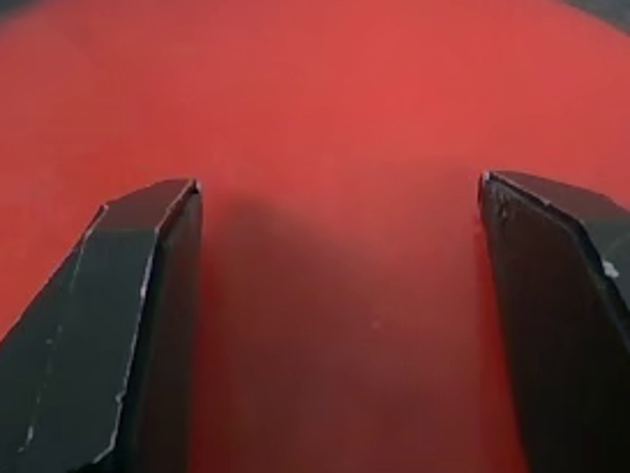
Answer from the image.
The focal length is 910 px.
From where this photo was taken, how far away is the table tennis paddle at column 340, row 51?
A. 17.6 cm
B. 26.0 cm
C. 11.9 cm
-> C
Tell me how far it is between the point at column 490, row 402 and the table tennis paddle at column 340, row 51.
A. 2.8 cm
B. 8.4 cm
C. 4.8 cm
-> C
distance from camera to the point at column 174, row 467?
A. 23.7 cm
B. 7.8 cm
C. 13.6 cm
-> B
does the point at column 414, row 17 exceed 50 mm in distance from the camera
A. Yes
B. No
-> A
